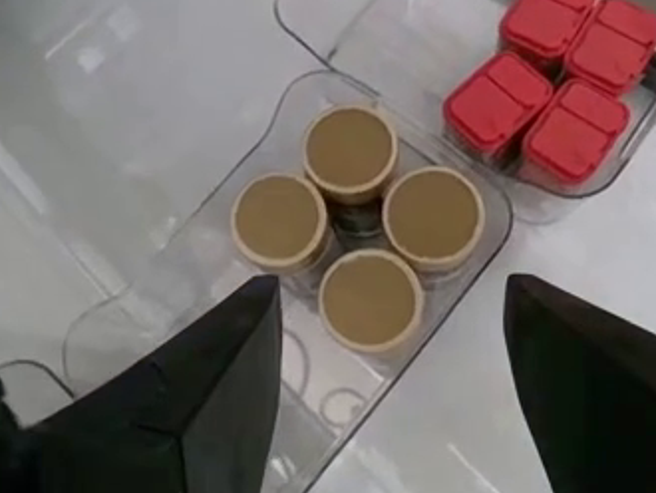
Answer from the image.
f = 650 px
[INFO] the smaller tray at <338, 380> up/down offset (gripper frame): down 9.3 in
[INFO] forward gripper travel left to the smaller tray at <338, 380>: 11.4 in
